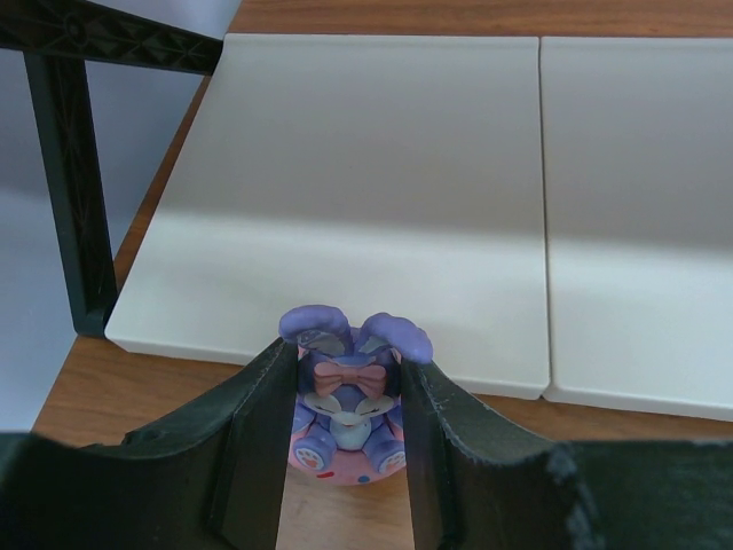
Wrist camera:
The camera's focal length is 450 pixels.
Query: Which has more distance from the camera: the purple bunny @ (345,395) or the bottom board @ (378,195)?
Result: That would be the bottom board.
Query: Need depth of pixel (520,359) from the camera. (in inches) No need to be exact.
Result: I'd say 8 in.
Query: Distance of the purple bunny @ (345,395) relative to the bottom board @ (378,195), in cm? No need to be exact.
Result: 15 cm
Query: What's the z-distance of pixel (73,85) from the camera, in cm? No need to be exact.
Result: 22 cm from the camera.
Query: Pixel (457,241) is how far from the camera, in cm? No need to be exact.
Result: 24 cm or so.
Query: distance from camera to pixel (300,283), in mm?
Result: 240 mm from the camera.
